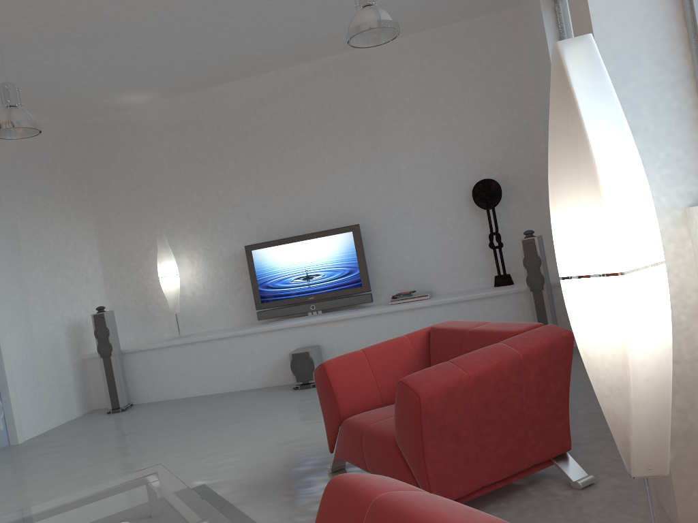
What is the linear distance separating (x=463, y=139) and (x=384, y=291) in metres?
1.88

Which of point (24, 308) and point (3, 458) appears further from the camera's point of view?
point (24, 308)

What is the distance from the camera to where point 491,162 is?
6473 mm

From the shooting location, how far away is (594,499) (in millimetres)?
2651

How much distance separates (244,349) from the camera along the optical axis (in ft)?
21.6

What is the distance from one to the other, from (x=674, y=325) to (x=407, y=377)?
41.6 inches

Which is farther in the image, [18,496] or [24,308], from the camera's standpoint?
[24,308]

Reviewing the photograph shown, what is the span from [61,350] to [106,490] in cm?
417

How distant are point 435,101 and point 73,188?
4473 mm

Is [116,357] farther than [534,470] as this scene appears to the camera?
Yes

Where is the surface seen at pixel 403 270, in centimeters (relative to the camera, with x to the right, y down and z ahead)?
(61, 10, 675)

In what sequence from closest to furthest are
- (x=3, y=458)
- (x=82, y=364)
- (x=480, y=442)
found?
(x=480, y=442) → (x=3, y=458) → (x=82, y=364)

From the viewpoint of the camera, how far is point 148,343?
706 cm

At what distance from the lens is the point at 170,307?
23.1ft

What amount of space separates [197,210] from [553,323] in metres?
4.27

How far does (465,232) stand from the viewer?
6571mm

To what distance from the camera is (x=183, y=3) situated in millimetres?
4896

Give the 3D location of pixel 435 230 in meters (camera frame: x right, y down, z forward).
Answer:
(0.96, -0.34, 6.65)

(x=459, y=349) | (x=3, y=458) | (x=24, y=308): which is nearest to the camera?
(x=459, y=349)

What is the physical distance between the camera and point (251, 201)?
7131 millimetres

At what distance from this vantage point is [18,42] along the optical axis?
5.07m

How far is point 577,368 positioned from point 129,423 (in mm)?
4225

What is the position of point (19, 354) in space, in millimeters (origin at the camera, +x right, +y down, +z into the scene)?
(-3352, 946, 6148)
